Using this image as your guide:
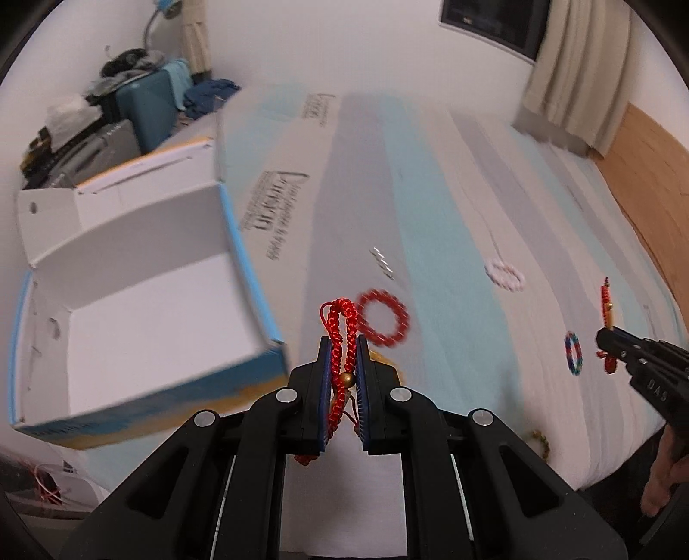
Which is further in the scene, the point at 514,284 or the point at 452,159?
the point at 452,159

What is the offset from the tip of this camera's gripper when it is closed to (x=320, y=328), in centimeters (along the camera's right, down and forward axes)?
(-2.5, 1.9, 18.1)

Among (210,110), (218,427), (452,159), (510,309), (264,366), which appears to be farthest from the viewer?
(210,110)

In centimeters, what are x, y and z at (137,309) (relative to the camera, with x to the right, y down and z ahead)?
(-28.8, 3.7, 29.1)

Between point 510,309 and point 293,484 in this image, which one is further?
point 510,309

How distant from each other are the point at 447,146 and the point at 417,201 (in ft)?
1.252

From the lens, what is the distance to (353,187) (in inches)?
20.13

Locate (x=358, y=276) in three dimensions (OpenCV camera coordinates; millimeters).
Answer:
(23, -9, 366)

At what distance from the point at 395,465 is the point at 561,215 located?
2.644 feet

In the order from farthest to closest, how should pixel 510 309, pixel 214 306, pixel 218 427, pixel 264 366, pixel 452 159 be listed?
pixel 452 159, pixel 510 309, pixel 214 306, pixel 264 366, pixel 218 427

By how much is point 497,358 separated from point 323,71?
116.7 centimetres

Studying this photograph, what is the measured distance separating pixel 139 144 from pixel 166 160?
0.461 m

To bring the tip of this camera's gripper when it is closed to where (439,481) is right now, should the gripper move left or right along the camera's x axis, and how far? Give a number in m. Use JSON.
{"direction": "right", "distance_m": 0.021}

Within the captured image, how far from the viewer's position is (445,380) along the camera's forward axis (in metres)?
0.284

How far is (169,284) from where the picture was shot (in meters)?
0.325

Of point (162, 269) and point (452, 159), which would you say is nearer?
point (162, 269)

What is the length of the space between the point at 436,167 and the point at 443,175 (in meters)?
0.037

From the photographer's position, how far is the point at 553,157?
0.838m

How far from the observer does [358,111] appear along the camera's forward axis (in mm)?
790

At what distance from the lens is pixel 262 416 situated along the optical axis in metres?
0.065

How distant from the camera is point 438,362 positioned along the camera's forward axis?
0.975ft

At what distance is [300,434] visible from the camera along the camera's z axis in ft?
0.209

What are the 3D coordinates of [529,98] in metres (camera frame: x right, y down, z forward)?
(0.823, -0.812, 0.720)

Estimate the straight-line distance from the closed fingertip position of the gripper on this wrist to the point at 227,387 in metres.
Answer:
0.120

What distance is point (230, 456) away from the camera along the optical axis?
2.44 inches

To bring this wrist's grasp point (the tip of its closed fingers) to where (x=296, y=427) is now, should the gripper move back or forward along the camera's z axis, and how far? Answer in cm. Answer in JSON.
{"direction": "back", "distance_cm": 6.4}

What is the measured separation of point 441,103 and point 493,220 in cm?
79.5
